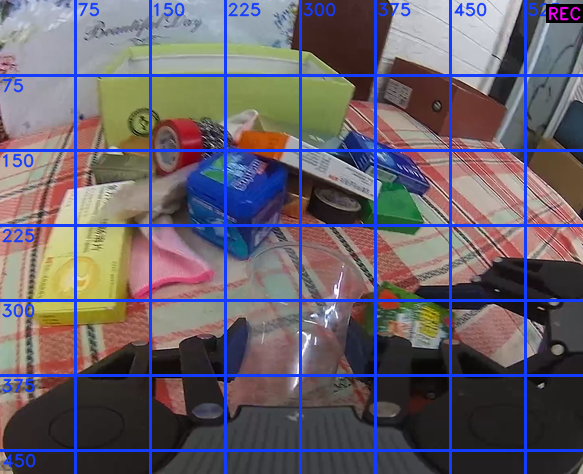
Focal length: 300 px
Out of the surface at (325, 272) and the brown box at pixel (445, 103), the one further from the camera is the brown box at pixel (445, 103).
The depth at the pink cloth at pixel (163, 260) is 19.2 cm.
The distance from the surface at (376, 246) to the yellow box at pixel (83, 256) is 23.5 cm.
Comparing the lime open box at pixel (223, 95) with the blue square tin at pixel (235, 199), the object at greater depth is the lime open box.
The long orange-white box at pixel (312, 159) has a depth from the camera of 21.1 cm.
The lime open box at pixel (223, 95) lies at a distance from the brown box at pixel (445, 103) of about 43.0 cm.
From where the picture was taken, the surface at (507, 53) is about 67.5 cm away.
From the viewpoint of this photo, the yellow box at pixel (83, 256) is 16.5 cm away.
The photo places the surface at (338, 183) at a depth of 23.3 cm.
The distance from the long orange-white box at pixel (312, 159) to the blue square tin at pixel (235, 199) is 6.6 cm.
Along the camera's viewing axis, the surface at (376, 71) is 54.5 cm out.
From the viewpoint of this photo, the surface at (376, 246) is 25.9 cm away.
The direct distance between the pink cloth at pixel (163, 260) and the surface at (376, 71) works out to 57.3 cm.
